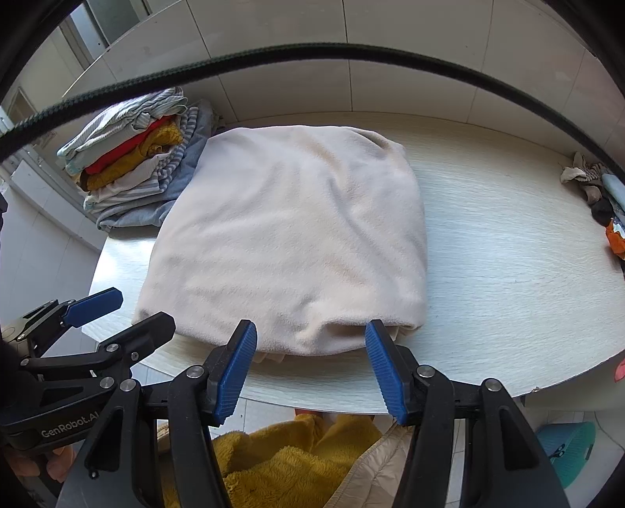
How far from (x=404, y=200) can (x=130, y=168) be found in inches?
12.66

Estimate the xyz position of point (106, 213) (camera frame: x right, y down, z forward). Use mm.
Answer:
(-308, -65, 262)

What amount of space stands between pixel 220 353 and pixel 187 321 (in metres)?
0.104

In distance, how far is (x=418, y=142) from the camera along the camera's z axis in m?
0.297

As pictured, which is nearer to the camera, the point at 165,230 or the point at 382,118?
the point at 165,230

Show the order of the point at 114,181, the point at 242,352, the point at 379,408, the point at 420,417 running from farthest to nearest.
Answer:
the point at 114,181 → the point at 379,408 → the point at 242,352 → the point at 420,417

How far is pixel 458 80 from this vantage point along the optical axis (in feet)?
0.754

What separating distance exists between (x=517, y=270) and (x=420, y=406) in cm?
24.6

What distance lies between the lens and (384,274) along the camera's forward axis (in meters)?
0.166

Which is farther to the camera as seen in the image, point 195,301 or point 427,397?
point 195,301

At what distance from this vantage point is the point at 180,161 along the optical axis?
0.255m

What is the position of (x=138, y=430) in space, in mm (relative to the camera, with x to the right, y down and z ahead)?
(-52, 52, 43)

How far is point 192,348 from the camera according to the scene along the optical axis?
0.698 ft

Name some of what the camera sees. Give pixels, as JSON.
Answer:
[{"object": "yellow fleece", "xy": [288, 466]}, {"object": "black cable", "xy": [312, 52]}, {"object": "pants", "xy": [288, 239]}, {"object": "teal basket", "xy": [566, 447]}]

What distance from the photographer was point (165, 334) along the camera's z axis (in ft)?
0.403

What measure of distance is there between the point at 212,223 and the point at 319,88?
26.1 centimetres

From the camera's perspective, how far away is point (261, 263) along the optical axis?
18.2cm

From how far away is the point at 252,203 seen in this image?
0.684 ft
